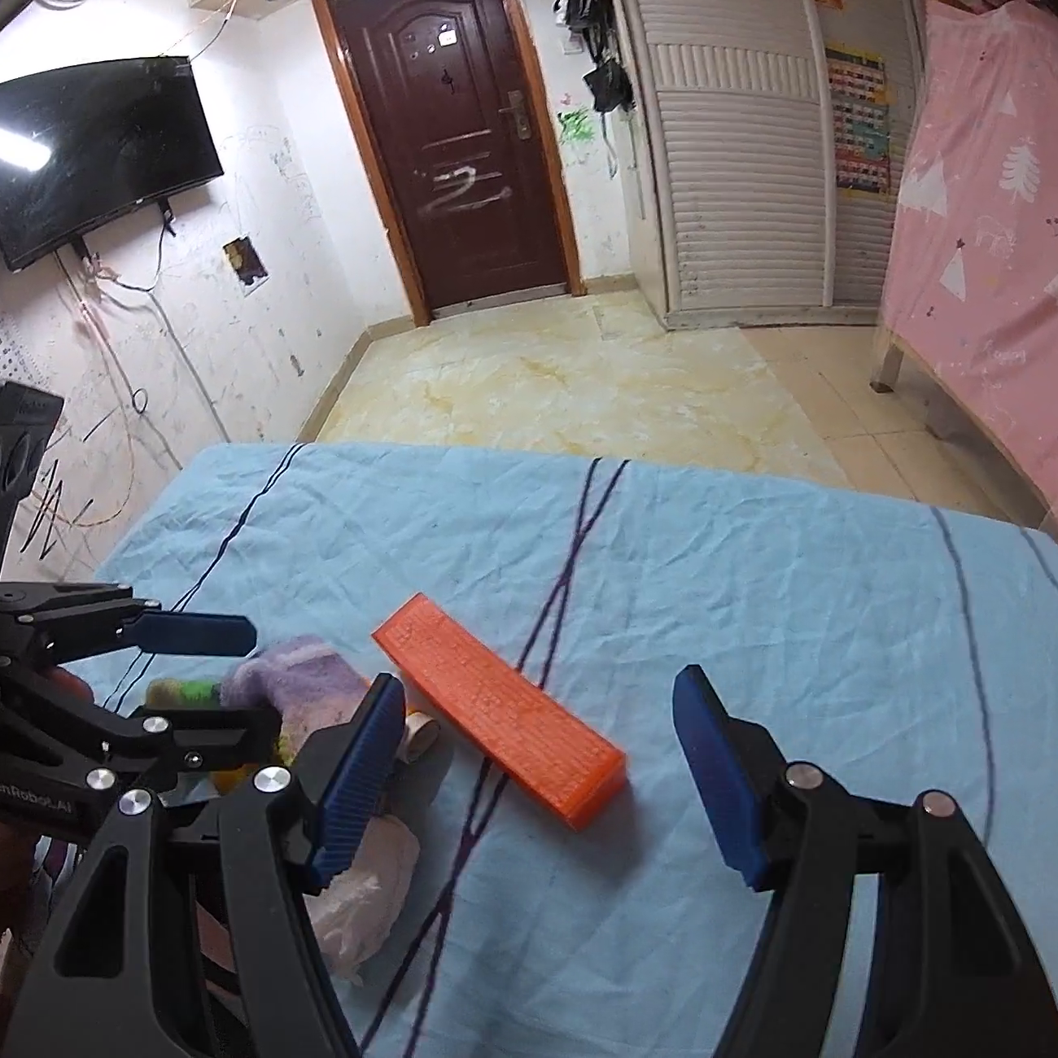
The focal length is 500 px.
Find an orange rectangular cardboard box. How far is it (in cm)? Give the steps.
Pixel: (500, 709)
Edges: (472, 742), (526, 678)
Size in pixels = √((526 - 472)² + (742 - 678)²) = 84 px
True size ≈ 2.4 cm
Distance from the camera = focal length · true size / size in pixels = 500 · 2.4 / 84 = 14.3 cm
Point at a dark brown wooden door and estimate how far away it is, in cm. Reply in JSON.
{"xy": [456, 147], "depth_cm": 175.5}
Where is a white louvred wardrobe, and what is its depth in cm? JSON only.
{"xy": [736, 163], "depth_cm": 132.1}
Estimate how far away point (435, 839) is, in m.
0.135
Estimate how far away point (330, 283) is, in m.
2.037
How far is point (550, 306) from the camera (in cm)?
227.7
